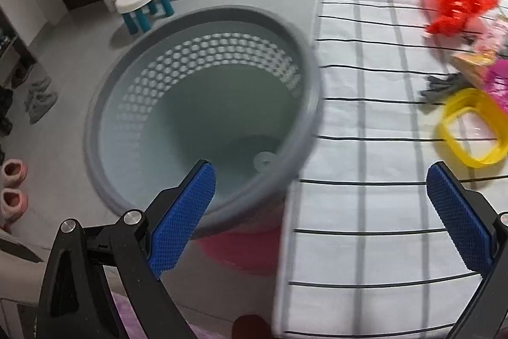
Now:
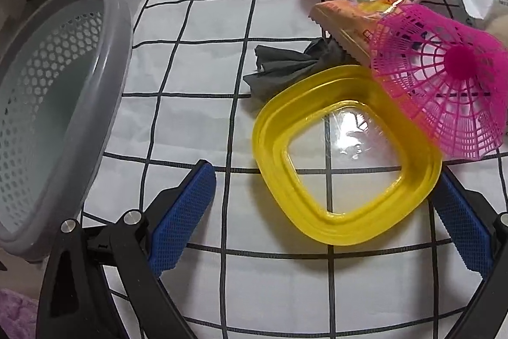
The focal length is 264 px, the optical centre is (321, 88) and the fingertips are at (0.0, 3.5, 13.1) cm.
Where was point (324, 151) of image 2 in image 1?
[463, 130]
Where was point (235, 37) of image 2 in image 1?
[398, 69]
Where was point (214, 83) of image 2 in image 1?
[396, 95]
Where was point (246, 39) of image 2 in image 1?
[406, 71]
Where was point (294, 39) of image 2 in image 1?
[432, 74]
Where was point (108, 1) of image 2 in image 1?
[295, 30]
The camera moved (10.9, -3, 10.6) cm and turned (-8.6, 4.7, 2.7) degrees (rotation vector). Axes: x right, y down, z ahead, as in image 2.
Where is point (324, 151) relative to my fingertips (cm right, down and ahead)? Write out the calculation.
In image 1: (463, 130)
Lens distortion: too large to triangulate
Depth by eye ≈ 12.1 cm
Right of the camera = (x - centre x) × depth / focal length = (324 - 321) × 12.1 / 264 = 0.1 cm
Down from the camera = (y - centre y) × depth / focal length = (151 - 88) × 12.1 / 264 = 2.9 cm
Offset = (right, down, depth) - fingertips = (0.1, 2.9, 12.1) - (0.0, 3.5, 13.1) = (0.1, -0.6, -1.0) cm
Would the fingertips close on that exact spot? yes
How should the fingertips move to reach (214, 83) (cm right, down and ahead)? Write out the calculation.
In image 1: (396, 95)
Lens distortion: small
Corrected for the turn = (396, 95) rotated by (8.6, -4.7, -2.7) degrees = (373, 52)
Shift in x = 373 - 214 = 159 px
Pixels from centre = 373 - 321 = 52 px
Depth = (focal length × move right - pixels from centre × move ahead) / shift = (264 × 10.9 - 52 × 10.6) / 159 = (2877.6 - 551.2) / 159 = 2326.4 / 159 = 14.6 cm
Right of the camera ≈ -6.3 cm
Down from the camera ≈ -0.3 cm
Offset = (right, down, depth) - fingertips = (-6.3, -0.3, 14.6) - (0.0, 3.5, 13.1) = (-6.3, -3.8, 1.5) cm
Would the fingertips close on that exact spot? no
